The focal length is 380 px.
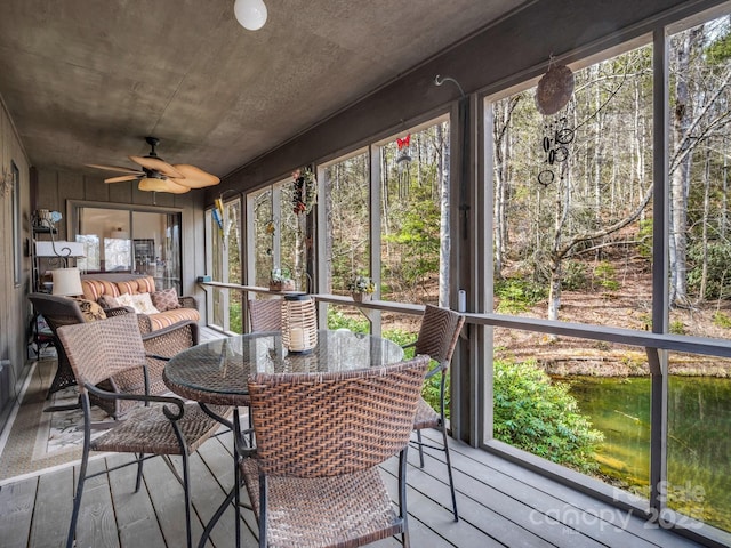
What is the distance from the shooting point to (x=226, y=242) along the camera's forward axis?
6.50 meters

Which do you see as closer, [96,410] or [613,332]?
[613,332]

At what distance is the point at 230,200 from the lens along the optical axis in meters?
6.23

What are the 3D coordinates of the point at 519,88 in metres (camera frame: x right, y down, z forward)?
(0.94, -1.13, 2.32)

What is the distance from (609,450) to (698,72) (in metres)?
2.71

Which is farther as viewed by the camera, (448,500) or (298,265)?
(298,265)

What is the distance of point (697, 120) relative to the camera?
2230 mm

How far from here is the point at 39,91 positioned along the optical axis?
330 centimetres

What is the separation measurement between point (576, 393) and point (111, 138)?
595 centimetres

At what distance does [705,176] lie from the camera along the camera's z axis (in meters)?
2.22

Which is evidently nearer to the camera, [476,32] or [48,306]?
[476,32]

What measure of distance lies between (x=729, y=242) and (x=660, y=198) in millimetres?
1229

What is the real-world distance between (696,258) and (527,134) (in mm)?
2507

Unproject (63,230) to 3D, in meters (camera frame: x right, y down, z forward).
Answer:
(-4.82, -0.70, 6.05)

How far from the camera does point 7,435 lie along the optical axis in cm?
272

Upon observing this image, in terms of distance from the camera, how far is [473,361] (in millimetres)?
2537

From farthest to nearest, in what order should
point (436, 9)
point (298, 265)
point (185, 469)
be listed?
point (298, 265) > point (436, 9) > point (185, 469)

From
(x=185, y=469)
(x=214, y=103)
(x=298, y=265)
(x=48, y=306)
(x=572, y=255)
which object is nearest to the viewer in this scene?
(x=185, y=469)

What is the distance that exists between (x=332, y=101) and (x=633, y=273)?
3.43 metres

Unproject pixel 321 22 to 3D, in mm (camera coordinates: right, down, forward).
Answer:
(-270, -1545, 2330)

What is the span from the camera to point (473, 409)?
253cm

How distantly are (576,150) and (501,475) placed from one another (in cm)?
349

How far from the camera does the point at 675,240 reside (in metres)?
2.40
